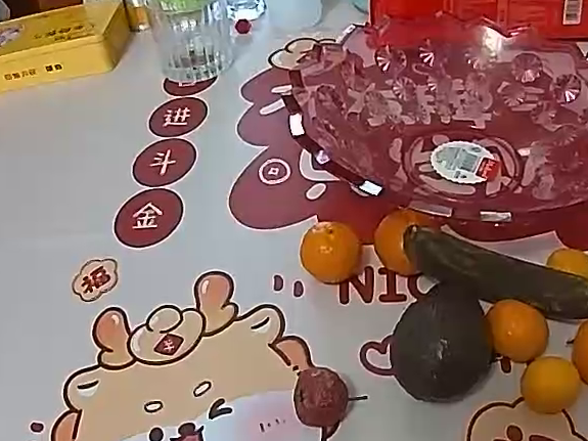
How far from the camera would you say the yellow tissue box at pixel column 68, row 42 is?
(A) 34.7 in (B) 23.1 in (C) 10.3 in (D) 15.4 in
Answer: B
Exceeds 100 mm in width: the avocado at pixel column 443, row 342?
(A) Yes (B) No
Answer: B
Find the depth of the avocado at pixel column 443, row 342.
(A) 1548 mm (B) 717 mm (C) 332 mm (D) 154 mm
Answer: C
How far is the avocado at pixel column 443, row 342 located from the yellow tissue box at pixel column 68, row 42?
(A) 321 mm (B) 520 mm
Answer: B
